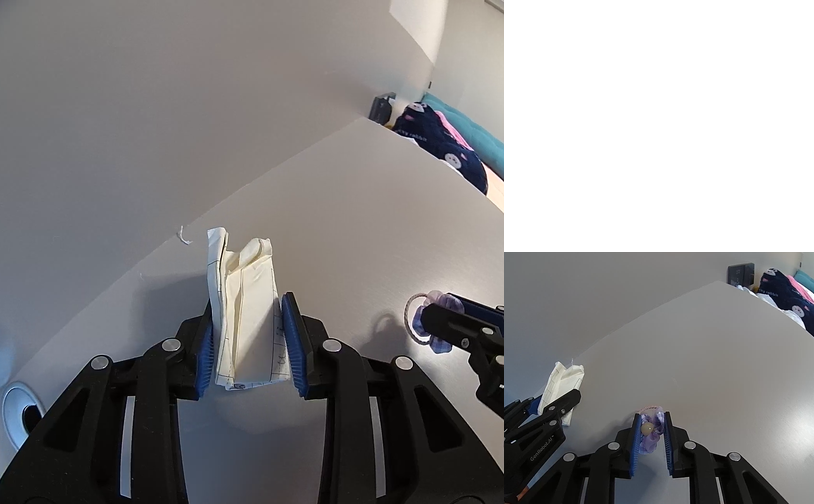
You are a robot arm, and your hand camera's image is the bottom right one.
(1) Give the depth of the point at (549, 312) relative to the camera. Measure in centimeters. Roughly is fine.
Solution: 15
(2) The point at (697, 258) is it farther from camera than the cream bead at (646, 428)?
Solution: Yes
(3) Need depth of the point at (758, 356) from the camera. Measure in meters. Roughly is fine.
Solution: 0.16
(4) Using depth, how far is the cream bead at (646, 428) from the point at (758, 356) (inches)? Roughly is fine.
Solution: 7
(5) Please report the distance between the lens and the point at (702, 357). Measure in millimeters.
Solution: 176
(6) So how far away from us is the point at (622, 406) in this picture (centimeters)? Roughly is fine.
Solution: 16
